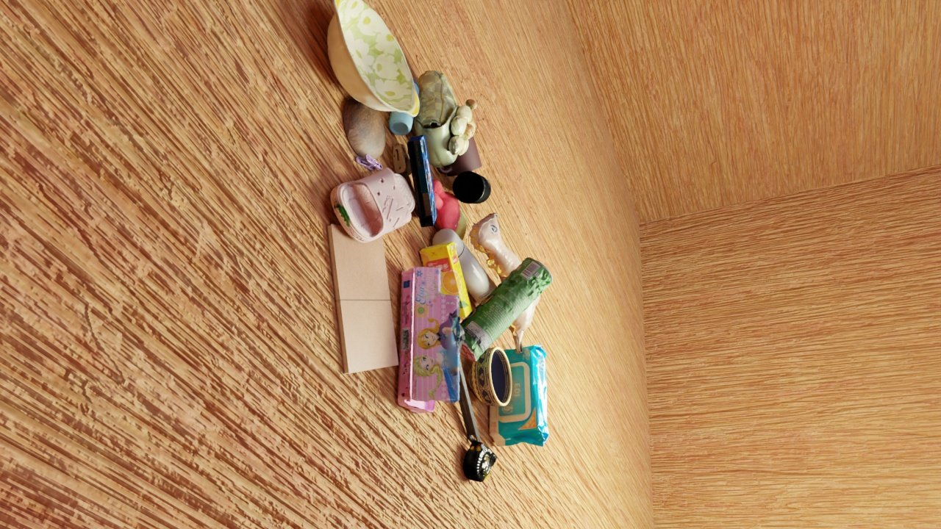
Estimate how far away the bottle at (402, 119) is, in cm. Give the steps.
Edges: (413, 81), (404, 135)
Real size parallel to the image plane ≈ 9.8 cm
Size in the image = √((413 - 404)² + (135 - 81)²) = 55 px
Focal length ≈ 670 px
Depth = focal length · real size / size in the image = 670 · 9.8 / 55 = 119.4 cm
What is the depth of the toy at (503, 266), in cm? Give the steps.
Edges: (481, 219), (527, 329)
Real size parallel to the image plane ≈ 23.7 cm
Size in the image = √((527 - 481)² + (329 - 219)²) = 119 px
Depth = focal length · real size / size in the image = 670 · 23.7 / 119 = 133.4 cm
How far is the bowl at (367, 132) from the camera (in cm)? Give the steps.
Edges: (361, 103), (361, 157)
Real size parallel to the image plane ≈ 8.6 cm
Size in the image = 157 - 103 = 54 px
Depth = focal length · real size / size in the image = 670 · 8.6 / 54 = 106.7 cm
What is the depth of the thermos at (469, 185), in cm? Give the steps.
Edges: (452, 187), (491, 187)
Real size parallel to the image plane ≈ 7.9 cm
Size in the image = 491 - 452 = 39 px
Depth = focal length · real size / size in the image = 670 · 7.9 / 39 = 135.7 cm
